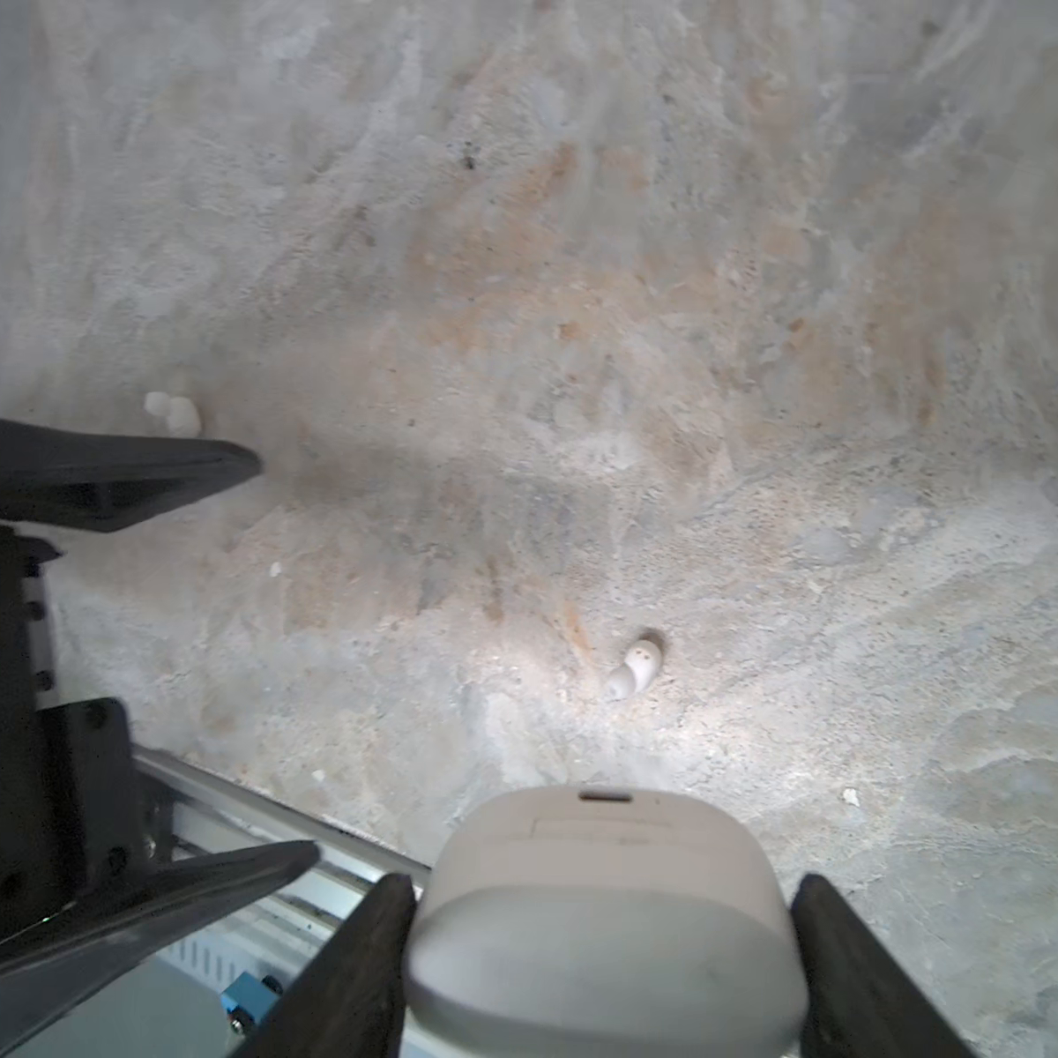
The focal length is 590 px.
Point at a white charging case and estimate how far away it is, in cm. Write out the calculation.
Position in the image: (600, 935)
Edges: (413, 922), (790, 922)
Span in the image = 790 - 413 = 377 px
Real span ≈ 5.2 cm
Distance = focal length × real span / span in the image = 590 × 5.2 / 377 = 8.1 cm
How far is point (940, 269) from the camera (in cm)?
20.5
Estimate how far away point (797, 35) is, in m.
0.211
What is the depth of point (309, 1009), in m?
0.067
